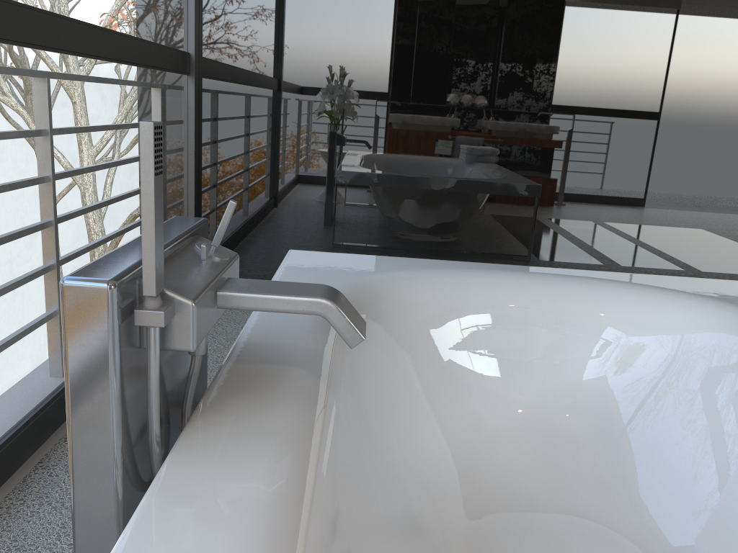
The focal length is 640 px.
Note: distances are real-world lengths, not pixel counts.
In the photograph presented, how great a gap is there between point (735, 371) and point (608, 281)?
38 cm

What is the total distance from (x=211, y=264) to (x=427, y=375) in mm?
819

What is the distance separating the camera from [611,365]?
1632 mm

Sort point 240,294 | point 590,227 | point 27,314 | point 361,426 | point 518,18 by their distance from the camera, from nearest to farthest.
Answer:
point 240,294
point 361,426
point 27,314
point 518,18
point 590,227

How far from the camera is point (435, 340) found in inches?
63.2

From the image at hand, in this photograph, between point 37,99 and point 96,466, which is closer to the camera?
point 96,466

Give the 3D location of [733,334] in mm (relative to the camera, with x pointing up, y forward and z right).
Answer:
(-151, 1494, 852)

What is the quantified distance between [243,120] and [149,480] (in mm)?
2266

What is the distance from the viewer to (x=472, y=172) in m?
2.92

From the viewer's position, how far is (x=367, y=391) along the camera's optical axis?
4.41 feet

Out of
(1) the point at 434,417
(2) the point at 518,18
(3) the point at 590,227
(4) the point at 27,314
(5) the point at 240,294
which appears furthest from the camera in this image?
(3) the point at 590,227

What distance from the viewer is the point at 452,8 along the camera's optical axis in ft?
9.02

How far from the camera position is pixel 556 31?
9.09 feet

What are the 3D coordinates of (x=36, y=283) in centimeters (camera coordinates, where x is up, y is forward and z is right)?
(-5, 264, -137)

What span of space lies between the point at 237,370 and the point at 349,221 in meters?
2.04

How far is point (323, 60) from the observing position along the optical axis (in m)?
2.81

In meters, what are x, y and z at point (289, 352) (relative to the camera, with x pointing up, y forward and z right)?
(-0.14, 1.07, -0.13)

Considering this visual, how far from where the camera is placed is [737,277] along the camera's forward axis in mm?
3037

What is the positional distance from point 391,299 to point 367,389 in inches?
11.3

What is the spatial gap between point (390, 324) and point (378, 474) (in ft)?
1.38

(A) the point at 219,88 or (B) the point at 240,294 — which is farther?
(A) the point at 219,88

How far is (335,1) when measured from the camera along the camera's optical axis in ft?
9.01

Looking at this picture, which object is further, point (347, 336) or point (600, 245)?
point (600, 245)
